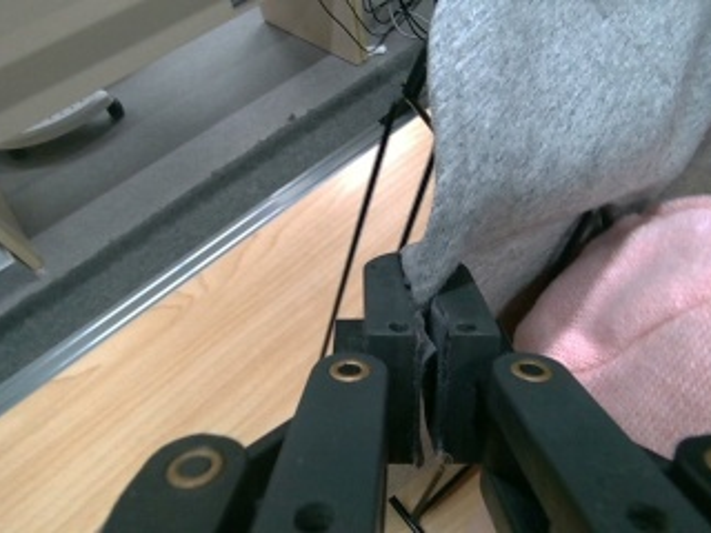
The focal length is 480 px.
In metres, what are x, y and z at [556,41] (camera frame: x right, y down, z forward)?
(0.039, -0.044, 0.093)

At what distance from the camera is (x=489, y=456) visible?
76mm

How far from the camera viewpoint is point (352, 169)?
436mm

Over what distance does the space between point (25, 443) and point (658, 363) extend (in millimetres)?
375

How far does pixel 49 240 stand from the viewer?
1.313 m

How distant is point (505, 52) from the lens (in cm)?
8.8

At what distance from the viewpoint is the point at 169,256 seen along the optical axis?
1214 mm

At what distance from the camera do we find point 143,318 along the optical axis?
0.373 m

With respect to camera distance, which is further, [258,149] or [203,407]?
[258,149]

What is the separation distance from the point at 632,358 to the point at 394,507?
187mm

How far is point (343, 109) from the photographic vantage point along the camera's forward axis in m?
1.461

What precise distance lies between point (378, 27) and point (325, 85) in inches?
14.52

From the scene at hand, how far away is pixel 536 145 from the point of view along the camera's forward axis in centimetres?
9.3

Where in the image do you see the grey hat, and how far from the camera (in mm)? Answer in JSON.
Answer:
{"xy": [578, 123], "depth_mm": 98}

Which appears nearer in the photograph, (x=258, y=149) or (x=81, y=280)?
(x=81, y=280)

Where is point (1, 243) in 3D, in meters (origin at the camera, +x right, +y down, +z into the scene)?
(-0.845, -0.056, 1.154)

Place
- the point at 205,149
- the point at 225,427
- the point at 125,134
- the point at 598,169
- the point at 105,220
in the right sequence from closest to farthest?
the point at 598,169, the point at 225,427, the point at 105,220, the point at 205,149, the point at 125,134

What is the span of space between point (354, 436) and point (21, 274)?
4.683 feet
